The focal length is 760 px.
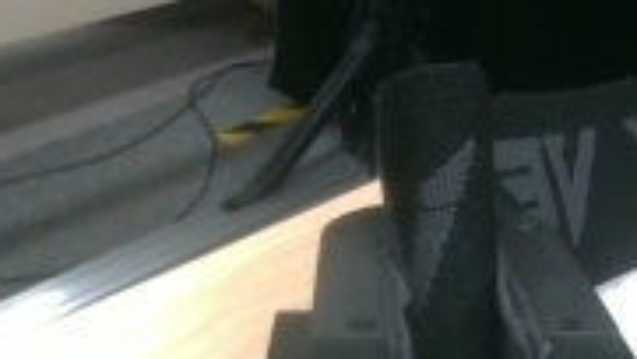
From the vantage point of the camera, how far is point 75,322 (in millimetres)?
378

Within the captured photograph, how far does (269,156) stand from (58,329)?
1.237m

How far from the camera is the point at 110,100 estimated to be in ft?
5.600

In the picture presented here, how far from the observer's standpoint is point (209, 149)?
1612 millimetres

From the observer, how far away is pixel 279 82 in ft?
5.388

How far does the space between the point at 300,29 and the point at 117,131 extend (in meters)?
0.437

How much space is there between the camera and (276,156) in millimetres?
1495

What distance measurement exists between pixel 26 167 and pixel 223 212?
0.394 metres

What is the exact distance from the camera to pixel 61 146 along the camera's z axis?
1556mm

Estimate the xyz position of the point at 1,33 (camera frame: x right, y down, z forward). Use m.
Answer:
(-0.555, -0.255, 1.383)

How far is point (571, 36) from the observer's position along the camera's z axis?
4.084ft

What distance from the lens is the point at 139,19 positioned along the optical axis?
2.023 meters

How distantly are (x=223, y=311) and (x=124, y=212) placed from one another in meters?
1.075

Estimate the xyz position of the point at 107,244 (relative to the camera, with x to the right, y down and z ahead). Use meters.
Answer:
(-0.371, 0.117, 1.359)

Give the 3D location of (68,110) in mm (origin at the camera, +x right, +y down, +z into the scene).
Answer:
(-528, -143, 1654)

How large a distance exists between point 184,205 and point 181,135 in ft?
0.749

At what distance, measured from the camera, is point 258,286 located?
410mm
